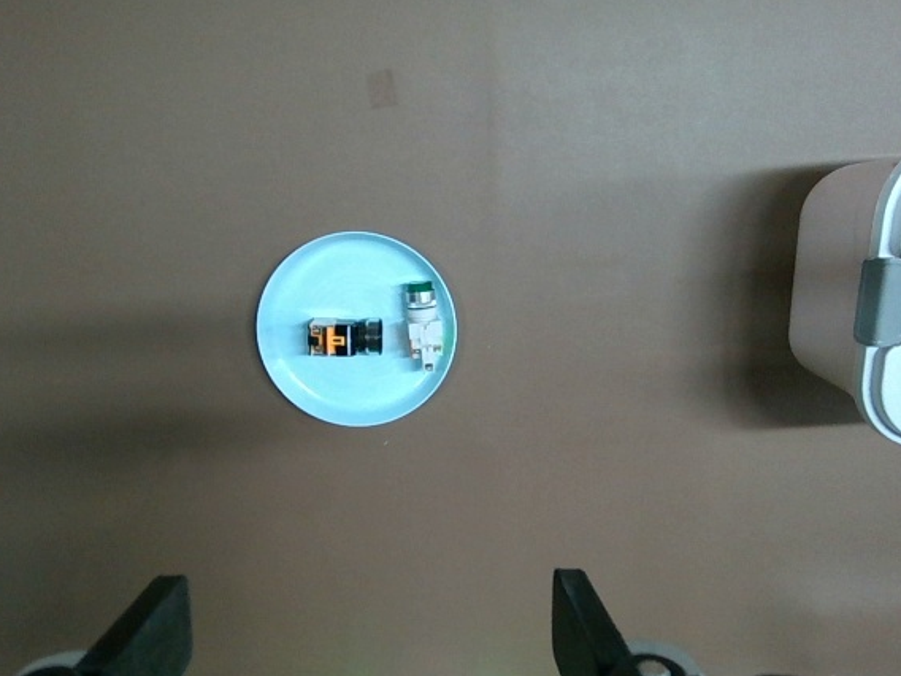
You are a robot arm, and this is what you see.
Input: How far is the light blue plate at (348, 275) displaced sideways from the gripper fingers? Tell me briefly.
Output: About 0.052 m to the left, I think.
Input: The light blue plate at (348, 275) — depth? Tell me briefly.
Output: Approximately 0.574 m.
